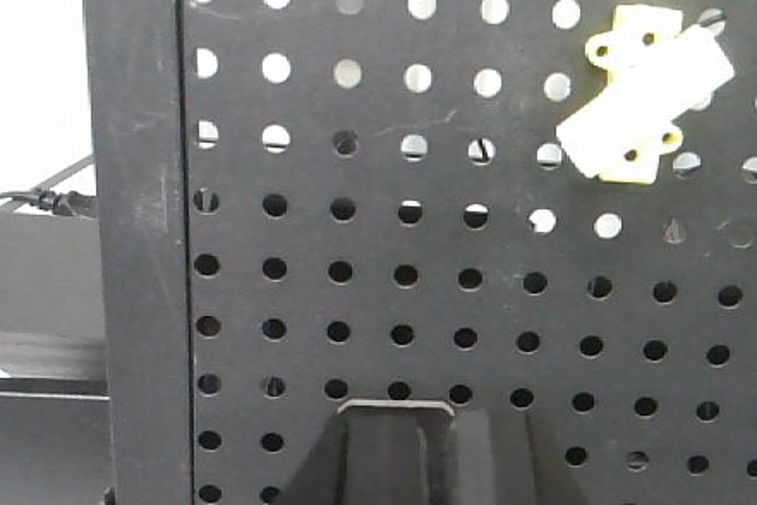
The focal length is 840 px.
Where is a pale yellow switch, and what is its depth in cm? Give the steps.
Pixel: (644, 95)
Edge pixels: (578, 169), (682, 28)
Apparent size = √((682 - 578)² + (169 - 28)²) = 175 px
Real size ≈ 3.7 cm
Depth = focal length · real size / apparent size = 840 · 3.7 / 175 = 17.8 cm
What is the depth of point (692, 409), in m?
0.211
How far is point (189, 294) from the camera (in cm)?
20.3
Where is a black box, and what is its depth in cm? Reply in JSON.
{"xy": [18, 284], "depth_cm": 24.9}
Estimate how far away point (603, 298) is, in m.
0.201
